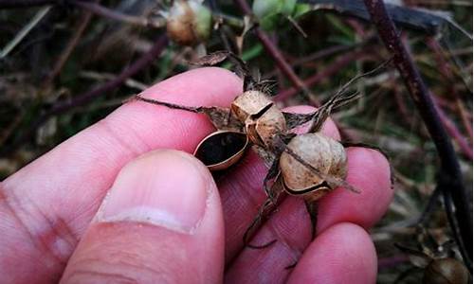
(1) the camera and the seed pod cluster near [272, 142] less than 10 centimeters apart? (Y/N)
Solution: N
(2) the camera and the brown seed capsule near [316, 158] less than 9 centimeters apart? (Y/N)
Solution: N
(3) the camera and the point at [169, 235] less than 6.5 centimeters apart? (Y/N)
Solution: N
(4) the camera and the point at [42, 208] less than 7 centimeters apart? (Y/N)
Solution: N
